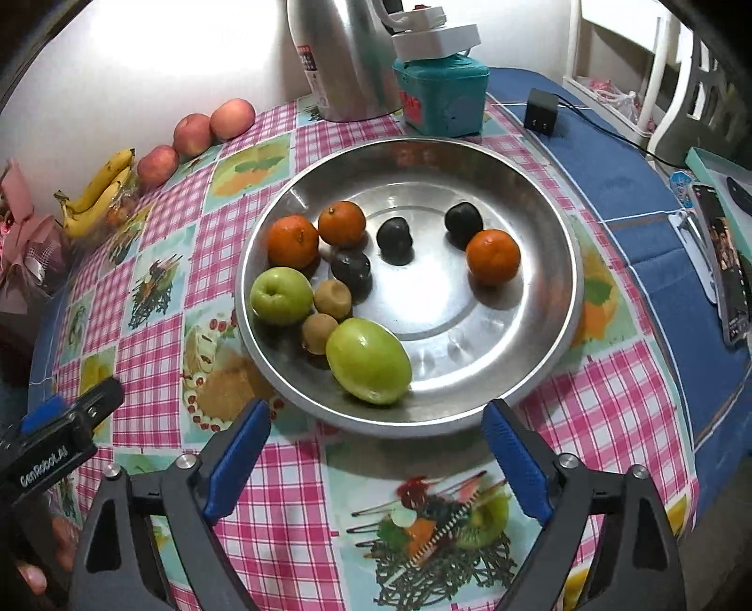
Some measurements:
I'm trying to figure out which is smaller in real life, the steel bowl at (476, 344) or the green fruit at (369, 361). Which is it? green fruit
In the picture, does the path from the green fruit at (369, 361) to the black adapter go down or up? up
which way does the steel bowl at (476, 344) need to move to get to the green apple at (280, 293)? left or right? left
Seen from the wrist camera, is moving the green fruit at (369, 361) toward the black adapter a move to the right or to the left? right
Direction in the image for moving the black adapter to the steel bowl at (476, 344)? Answer up or down. down
Would a robot that picked up the green fruit at (369, 361) and carried it to the black adapter need to move it farther from the camera or closer to the camera? farther
If the black adapter were slid to the green apple, which way would it move in the image, down or up? down
